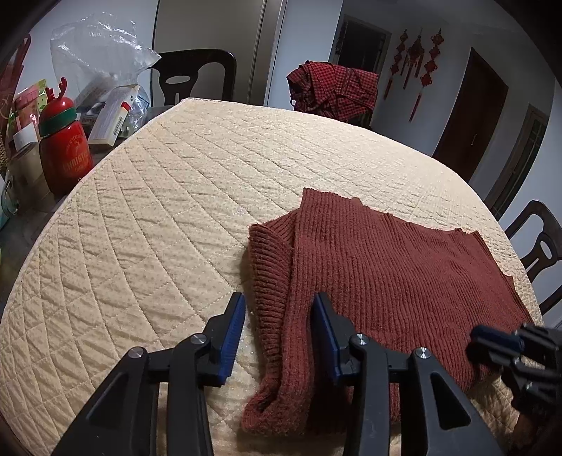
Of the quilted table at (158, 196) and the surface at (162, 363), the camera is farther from the quilted table at (158, 196).
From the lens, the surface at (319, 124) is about 455 millimeters away.
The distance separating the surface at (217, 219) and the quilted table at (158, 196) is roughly 72 millimeters.
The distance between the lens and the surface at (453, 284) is 149 millimeters.
